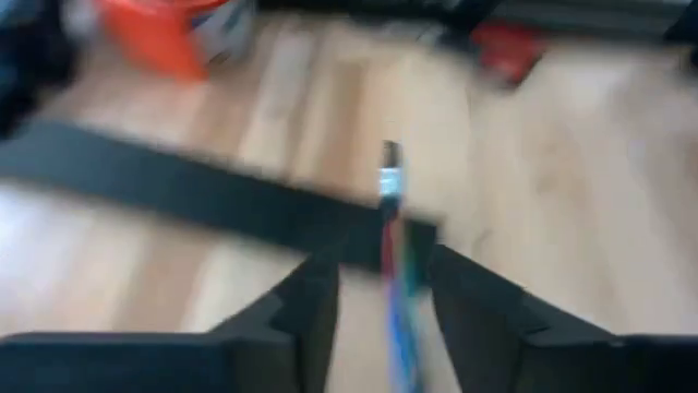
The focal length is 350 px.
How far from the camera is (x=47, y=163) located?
240 millimetres

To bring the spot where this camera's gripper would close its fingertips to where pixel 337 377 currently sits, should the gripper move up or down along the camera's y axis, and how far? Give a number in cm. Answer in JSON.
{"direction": "down", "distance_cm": 8.0}

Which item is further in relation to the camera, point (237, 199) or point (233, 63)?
point (233, 63)

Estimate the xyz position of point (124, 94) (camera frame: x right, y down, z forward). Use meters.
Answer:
(-0.194, -0.090, 0.300)

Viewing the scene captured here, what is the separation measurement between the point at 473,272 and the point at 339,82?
10.16 inches

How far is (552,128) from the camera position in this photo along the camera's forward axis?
290 mm

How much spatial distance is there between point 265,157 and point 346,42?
0.489ft

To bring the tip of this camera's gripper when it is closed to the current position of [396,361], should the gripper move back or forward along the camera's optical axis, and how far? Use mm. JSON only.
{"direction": "forward", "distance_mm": 92}

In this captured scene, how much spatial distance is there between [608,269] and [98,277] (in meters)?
0.331

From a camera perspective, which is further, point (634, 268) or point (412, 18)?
point (412, 18)

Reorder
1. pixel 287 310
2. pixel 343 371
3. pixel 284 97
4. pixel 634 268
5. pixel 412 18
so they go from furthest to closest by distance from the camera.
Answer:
pixel 412 18 → pixel 284 97 → pixel 634 268 → pixel 343 371 → pixel 287 310

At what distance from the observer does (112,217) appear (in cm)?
24.3

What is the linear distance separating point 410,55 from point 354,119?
9.6 centimetres

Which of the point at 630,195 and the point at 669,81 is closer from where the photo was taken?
the point at 630,195

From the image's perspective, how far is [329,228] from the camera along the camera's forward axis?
0.744ft

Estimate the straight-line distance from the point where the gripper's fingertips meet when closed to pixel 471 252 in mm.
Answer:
144

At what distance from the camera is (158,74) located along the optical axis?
30.9cm

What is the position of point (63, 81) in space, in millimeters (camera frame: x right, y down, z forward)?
(-251, -103, 305)

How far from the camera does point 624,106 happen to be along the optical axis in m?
0.305

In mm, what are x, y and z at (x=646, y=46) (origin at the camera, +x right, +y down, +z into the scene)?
(290, -150, 344)

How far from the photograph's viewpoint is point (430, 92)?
0.306 m

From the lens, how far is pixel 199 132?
11.01 inches

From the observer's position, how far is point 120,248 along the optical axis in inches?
9.12

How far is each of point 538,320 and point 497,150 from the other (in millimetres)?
239

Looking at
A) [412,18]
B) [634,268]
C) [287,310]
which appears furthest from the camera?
[412,18]

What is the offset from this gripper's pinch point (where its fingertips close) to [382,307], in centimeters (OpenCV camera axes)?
(0.9, 4.7, 10.6)

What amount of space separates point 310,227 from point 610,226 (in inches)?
8.28
